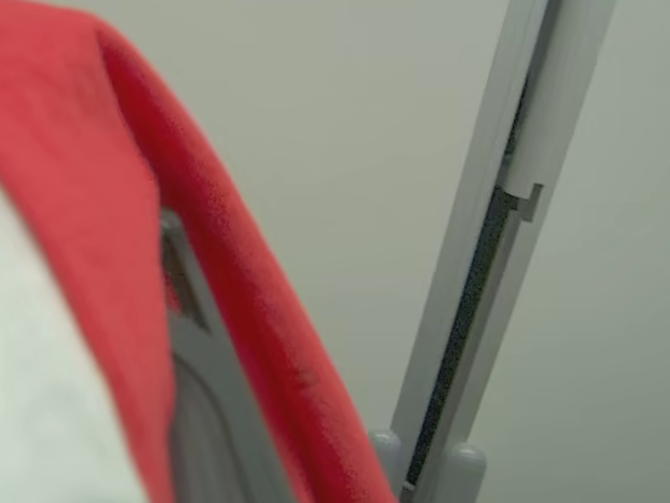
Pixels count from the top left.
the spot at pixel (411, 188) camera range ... 64.0 centimetres.
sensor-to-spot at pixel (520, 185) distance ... 65.9 centimetres.
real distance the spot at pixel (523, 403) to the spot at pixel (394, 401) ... 11.8 centimetres.
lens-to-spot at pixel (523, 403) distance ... 73.8 centimetres.
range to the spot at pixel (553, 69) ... 62.6 centimetres.
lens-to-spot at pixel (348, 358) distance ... 69.2 centimetres.
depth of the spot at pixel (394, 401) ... 72.0 centimetres.
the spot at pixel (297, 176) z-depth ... 62.1 centimetres.
